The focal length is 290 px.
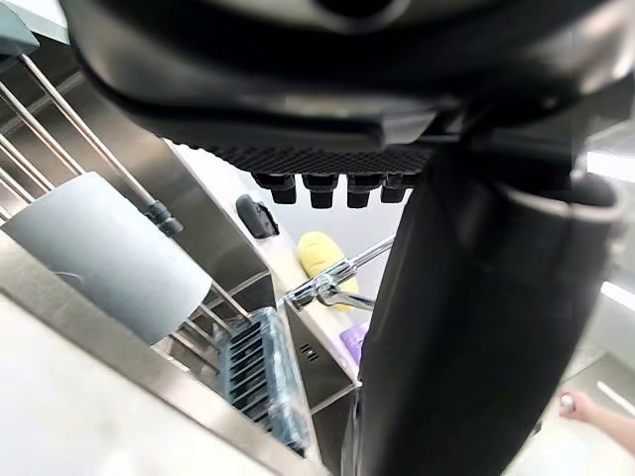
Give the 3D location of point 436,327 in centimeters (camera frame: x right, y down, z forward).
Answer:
(2.0, 1.4, 5.5)

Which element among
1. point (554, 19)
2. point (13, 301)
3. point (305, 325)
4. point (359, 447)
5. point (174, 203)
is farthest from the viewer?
point (305, 325)

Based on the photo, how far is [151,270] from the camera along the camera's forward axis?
0.759 ft

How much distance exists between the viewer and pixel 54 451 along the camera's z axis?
10.7 centimetres

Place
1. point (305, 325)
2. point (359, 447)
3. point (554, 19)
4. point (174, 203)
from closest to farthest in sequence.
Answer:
point (554, 19), point (359, 447), point (174, 203), point (305, 325)

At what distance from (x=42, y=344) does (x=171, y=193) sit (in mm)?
362

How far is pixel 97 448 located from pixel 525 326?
0.546ft

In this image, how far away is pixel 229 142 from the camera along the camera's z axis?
58 mm

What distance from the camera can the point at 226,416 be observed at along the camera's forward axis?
0.687 ft

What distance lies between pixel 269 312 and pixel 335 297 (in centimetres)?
15.3

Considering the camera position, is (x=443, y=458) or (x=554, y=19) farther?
(x=443, y=458)

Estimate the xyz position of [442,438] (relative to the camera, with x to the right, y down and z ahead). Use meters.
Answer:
(0.023, 0.039, 0.062)

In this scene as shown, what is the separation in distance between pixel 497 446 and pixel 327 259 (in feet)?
3.200

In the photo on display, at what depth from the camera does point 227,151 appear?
65 millimetres

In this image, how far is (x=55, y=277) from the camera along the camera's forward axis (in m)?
0.154

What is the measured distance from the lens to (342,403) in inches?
25.05

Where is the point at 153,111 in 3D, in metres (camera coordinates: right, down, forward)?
(-0.031, -0.024, 0.051)

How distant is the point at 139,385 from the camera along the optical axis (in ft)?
0.533

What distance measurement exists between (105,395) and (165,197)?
1.206ft

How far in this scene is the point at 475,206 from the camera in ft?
0.158

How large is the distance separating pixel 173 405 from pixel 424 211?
0.189m

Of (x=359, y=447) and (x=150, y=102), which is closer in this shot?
(x=150, y=102)

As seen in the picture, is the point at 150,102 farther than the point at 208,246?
No
